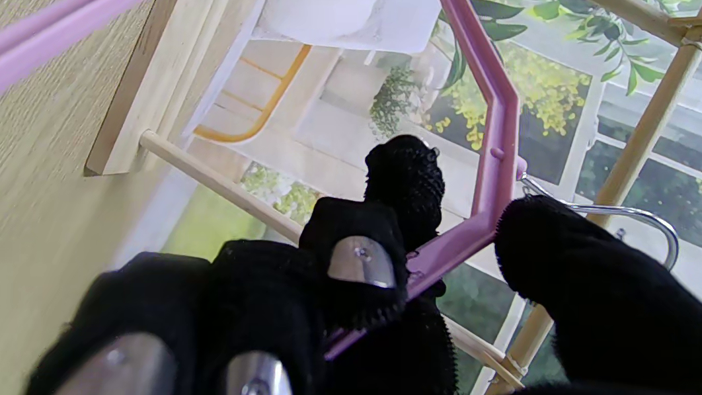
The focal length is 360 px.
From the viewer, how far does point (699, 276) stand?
18.30 inches

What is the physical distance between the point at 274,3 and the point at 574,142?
0.42 m

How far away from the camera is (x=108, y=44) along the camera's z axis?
0.22m

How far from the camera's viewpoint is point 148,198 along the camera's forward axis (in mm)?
393

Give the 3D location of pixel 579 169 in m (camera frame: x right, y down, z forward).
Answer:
(0.284, -0.036, 0.471)

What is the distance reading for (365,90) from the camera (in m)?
0.47

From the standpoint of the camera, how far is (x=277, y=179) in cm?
44.9

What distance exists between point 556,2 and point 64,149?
1.967 ft

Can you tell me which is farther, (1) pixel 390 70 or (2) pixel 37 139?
(1) pixel 390 70

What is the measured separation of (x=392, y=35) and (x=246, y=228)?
12.34 inches

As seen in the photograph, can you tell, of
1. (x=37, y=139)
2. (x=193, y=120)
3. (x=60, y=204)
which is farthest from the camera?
(x=193, y=120)

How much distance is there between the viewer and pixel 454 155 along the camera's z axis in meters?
0.48

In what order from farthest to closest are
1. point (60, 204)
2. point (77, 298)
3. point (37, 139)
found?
point (77, 298) → point (60, 204) → point (37, 139)

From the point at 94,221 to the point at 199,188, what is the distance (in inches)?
5.65

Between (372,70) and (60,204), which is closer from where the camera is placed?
(60,204)

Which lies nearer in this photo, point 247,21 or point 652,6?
point 652,6

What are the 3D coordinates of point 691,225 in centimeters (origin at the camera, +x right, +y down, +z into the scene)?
(41.0, 3.4, 46.4)

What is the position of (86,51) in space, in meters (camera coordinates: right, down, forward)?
(-0.163, -0.090, 0.206)

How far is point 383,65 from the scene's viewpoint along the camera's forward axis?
18.54 inches

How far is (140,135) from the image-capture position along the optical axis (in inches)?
11.18

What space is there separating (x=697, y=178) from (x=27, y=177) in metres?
0.68

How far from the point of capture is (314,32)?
461mm

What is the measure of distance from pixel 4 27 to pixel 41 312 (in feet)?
0.83
